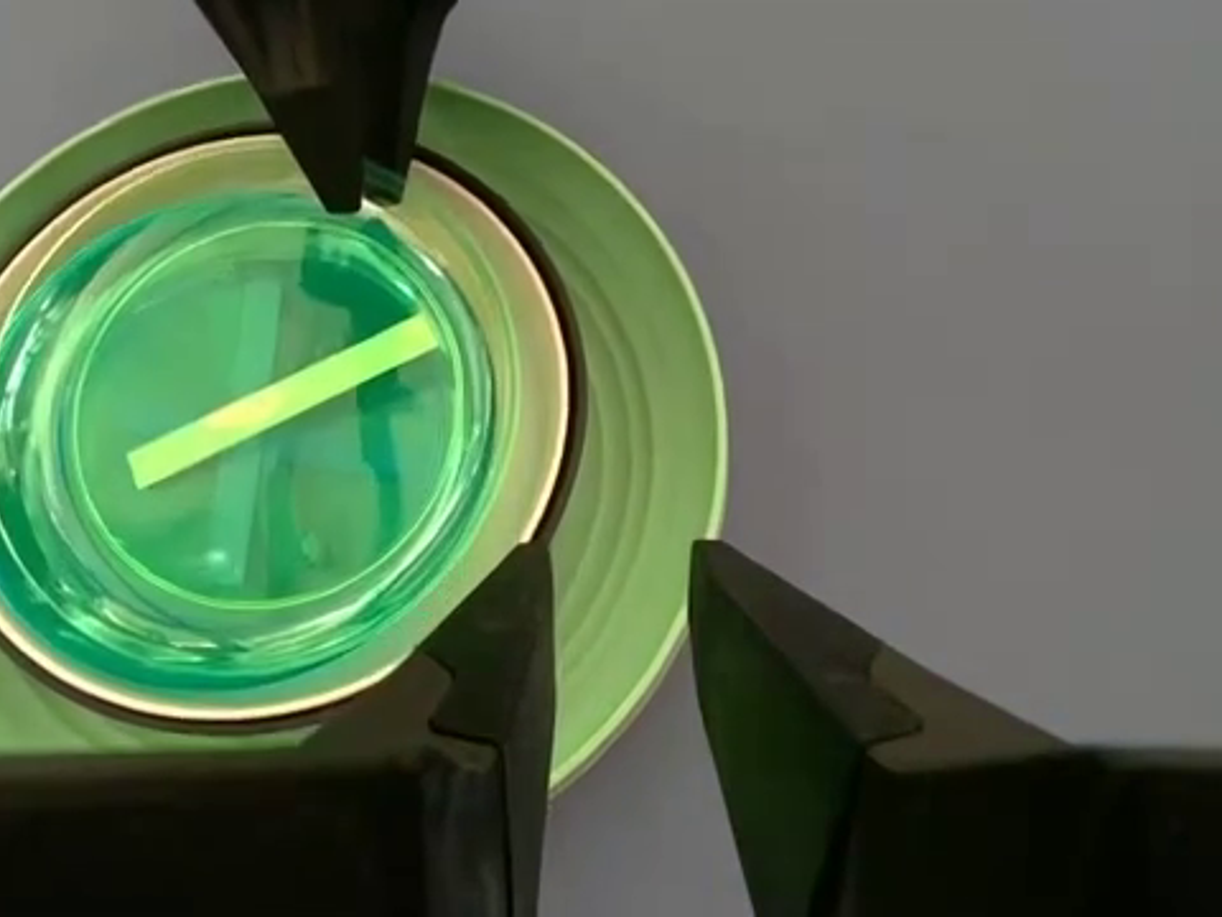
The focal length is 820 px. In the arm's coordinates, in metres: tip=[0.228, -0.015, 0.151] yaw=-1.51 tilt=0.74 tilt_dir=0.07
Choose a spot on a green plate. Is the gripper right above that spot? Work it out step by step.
Green plate: at (645, 505)
Spot straight below the gripper: (579, 696)
Error right in the picture ≈ 0.022 m
Error up in the picture ≈ 0.059 m
Picture right, in the arm's axes = (cos(yaw), sin(yaw)) = (cos(-1.51), sin(-1.51)) = (0.061, -0.998)
Picture up, in the arm's axes = (-sin(yaw), cos(yaw)) = (0.998, 0.061)
Move = error right × picture right + error up × picture up = 0.022 × (0.061, -0.998) + 0.059 × (0.998, 0.061) = (0.060, -0.018) m
Goal = tip + move = (0.228, -0.015) + (0.060, -0.018) = (0.288, -0.033) m
Distance to move = √(0.060² + (-0.018)²) = 0.063 m
Lined up (within 0.02 m)? 0.063 ≥ 0.02, so no
